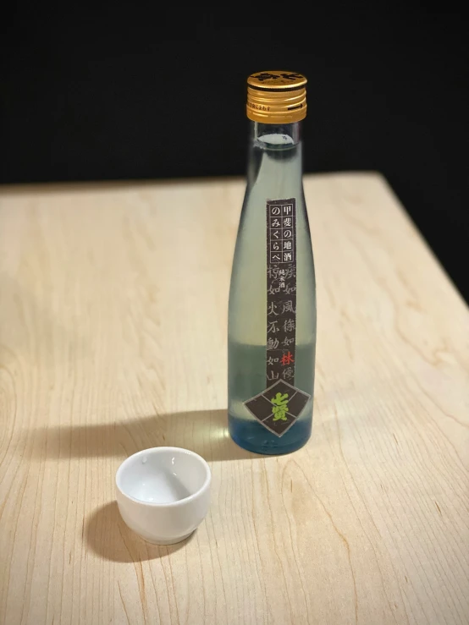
The gold bottle cap lies at roughly 0.578 meters from the camera.
Relative to the camera, the bottle label sits at a depth of 0.634 meters.
The camera depth at the white ceramic cup located at x=163, y=493 is 0.628 meters.
The segment joining the gold bottle cap located at x=276, y=97 and the bottle label located at x=280, y=323 has a length of 0.125 meters.
